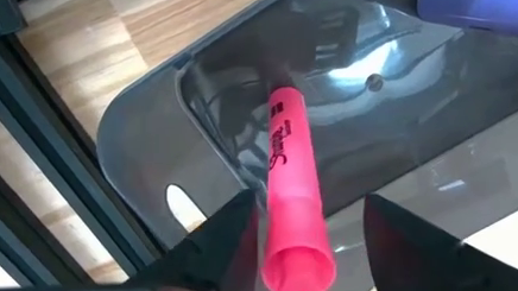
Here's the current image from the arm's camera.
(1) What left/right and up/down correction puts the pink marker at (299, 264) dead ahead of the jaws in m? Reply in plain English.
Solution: 0.006 m to the left and 0.003 m down, then it's aligned.
